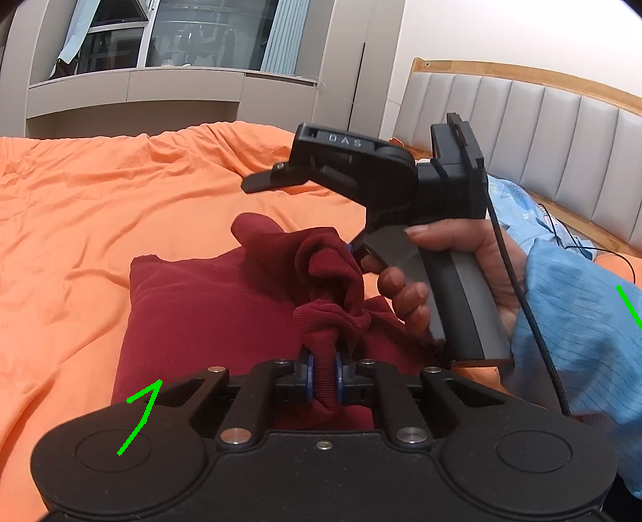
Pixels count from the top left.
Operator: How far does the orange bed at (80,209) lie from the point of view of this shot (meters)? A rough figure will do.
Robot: 0.4 m
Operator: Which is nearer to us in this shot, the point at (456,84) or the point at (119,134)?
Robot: the point at (456,84)
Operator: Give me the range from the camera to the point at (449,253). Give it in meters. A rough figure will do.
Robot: 0.2 m
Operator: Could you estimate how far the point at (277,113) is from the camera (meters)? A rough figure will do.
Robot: 1.6 m
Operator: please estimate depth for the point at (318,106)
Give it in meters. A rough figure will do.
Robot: 1.7 m
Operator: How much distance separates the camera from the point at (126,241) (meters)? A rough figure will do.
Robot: 0.4 m
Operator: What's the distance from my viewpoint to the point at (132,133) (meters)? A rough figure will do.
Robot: 1.4 m
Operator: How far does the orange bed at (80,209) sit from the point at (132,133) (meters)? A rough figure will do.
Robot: 1.4 m
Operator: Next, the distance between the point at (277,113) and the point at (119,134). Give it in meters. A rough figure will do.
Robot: 1.0 m
